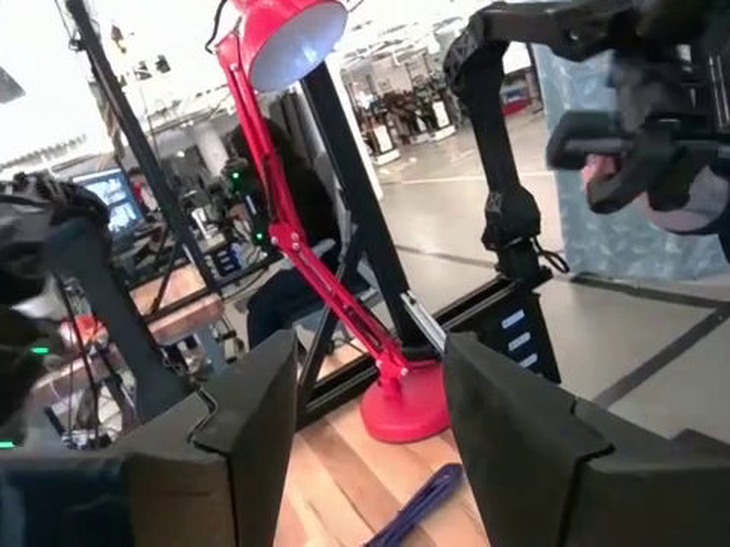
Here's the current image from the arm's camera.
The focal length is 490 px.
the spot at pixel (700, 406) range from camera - 1.686 m
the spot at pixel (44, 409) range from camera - 1.535 m
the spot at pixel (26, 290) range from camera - 0.321 m
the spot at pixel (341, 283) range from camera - 0.706 m
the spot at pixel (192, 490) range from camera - 0.043 m
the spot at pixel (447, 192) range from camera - 5.076 m
